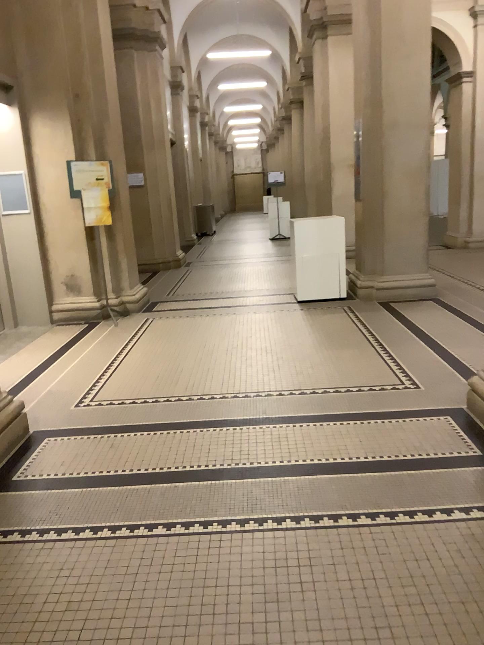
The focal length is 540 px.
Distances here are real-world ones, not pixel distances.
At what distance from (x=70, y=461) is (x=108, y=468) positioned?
0.27m

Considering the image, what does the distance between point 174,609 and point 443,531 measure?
1.09m

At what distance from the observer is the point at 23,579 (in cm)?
207

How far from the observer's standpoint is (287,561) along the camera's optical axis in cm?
206

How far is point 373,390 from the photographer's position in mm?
3703

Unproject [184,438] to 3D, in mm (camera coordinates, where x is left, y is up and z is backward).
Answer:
(344, -687, -3150)

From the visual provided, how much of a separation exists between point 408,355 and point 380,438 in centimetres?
150

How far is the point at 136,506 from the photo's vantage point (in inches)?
97.3

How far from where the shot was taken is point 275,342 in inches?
193

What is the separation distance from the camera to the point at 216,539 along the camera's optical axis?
2205 millimetres

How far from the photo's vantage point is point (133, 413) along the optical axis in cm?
357

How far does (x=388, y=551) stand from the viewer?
2.08 metres

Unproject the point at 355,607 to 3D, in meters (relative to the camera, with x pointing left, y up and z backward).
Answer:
(-0.38, -0.97, -1.82)

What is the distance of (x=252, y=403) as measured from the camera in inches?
142

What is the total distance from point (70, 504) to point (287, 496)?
1.01 meters

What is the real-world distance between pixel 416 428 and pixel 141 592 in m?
1.80

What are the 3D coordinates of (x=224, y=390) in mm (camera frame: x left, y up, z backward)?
(134, -502, -3877)
